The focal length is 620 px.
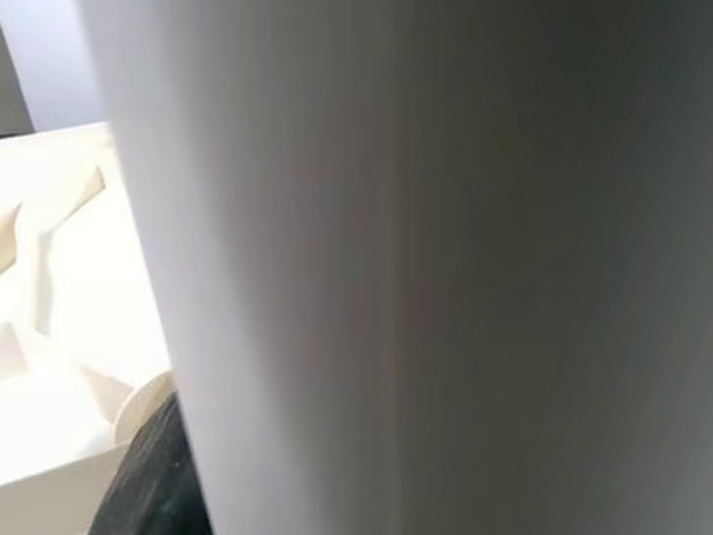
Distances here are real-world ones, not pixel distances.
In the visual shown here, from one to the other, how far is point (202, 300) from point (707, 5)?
4.5 cm

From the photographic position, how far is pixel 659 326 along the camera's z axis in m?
0.05

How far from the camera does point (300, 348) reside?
5.1 centimetres

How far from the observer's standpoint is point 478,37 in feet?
0.13

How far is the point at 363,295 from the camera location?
0.155 ft

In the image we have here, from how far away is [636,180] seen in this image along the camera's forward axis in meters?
0.04

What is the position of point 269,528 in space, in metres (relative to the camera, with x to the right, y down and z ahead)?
(-0.009, 0.025, 0.062)

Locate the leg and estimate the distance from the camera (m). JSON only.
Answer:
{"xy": [454, 237], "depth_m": 0.044}

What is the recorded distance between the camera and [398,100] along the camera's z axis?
0.04 metres

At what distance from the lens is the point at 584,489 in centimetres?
5.5

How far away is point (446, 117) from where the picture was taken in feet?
0.14

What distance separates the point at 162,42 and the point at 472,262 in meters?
0.03

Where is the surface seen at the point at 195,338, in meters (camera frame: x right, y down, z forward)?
(-0.015, 0.007, 0.059)

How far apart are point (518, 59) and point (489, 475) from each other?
3.4cm

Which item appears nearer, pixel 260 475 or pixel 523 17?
pixel 523 17

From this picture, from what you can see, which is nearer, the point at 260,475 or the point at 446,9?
the point at 446,9
